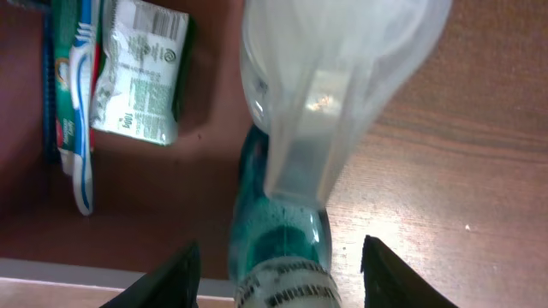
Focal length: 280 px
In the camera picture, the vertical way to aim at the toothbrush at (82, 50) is up.
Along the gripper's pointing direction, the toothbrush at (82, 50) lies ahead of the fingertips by 102 mm.
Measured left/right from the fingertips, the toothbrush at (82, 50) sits 113 mm to the left.
